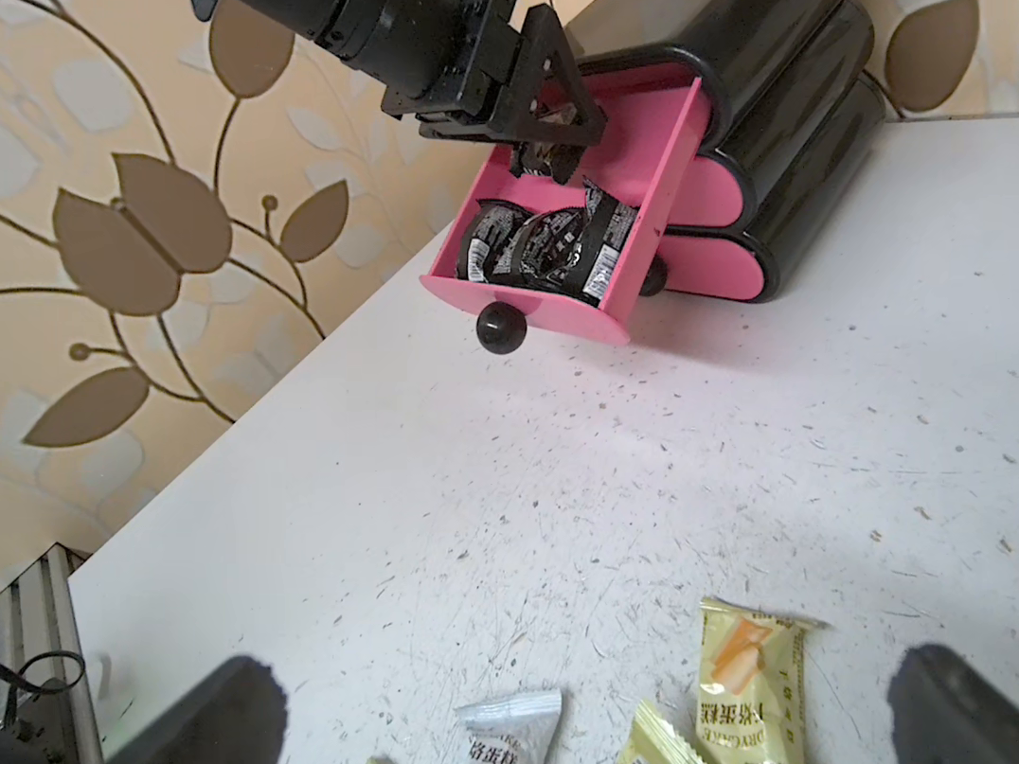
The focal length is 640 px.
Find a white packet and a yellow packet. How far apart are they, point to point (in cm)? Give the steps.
White packet: pixel (511, 728), depth ~ 31.4 cm
Yellow packet: pixel (751, 661), depth ~ 27.2 cm
Offset across the image ~ 11.8 cm
Depth offset = 31.4 - 27.2 = 4.2 cm
Distance = sqrt(offset across the image**2 + depth offset**2) = sqrt(11.8**2 + 4.2**2) = 12.5 cm
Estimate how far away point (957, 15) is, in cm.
49.5
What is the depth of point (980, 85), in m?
0.514
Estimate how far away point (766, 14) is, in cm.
39.5
